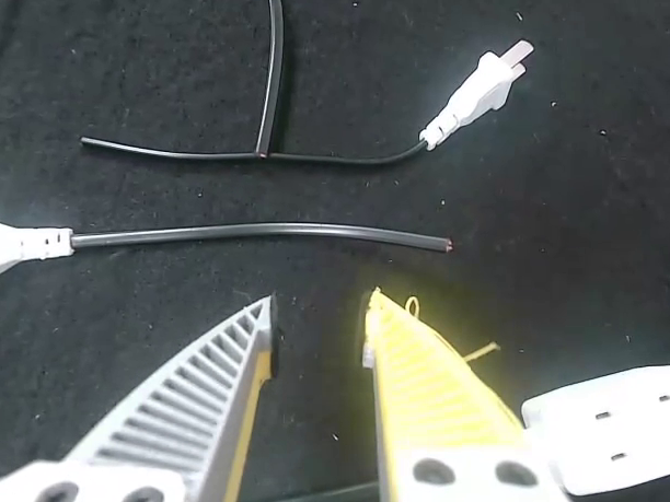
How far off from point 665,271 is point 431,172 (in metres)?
0.10

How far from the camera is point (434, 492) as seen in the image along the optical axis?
7.2cm

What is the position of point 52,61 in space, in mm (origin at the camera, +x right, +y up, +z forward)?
(-111, 74, 192)

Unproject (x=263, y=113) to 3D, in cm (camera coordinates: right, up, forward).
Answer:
(-2.8, 5.4, 19.3)

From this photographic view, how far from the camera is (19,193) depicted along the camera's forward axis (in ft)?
0.57

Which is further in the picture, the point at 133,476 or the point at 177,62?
the point at 177,62

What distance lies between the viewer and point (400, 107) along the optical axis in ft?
0.67

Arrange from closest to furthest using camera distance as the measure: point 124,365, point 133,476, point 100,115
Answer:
point 133,476
point 124,365
point 100,115

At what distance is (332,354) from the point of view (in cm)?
16.9

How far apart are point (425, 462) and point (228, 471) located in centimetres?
3.3

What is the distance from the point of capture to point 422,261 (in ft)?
0.60

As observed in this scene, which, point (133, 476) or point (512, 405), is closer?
point (133, 476)

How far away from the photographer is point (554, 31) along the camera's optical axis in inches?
8.79

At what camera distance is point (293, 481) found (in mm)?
155

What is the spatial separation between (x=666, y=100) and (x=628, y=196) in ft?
0.18

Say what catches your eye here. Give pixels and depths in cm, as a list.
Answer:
- white outlet socket (613, 428): 15.2 cm
- loose white plug (482, 90): 19.0 cm

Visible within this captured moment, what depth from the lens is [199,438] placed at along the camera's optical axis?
80 millimetres

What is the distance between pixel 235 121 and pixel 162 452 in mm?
141
